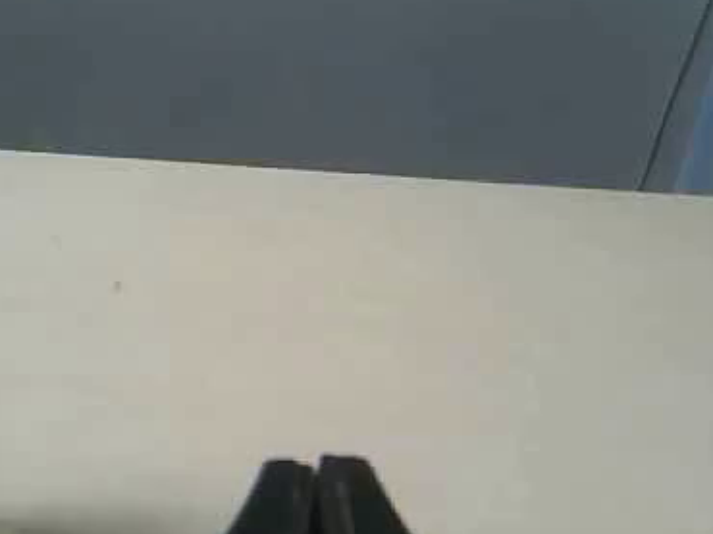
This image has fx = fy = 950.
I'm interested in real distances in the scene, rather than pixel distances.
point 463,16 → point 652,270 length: 381 mm
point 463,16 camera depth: 903 mm
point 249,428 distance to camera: 436 mm
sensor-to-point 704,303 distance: 589 mm
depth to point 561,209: 690 mm
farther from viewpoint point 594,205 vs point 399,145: Point 399,145
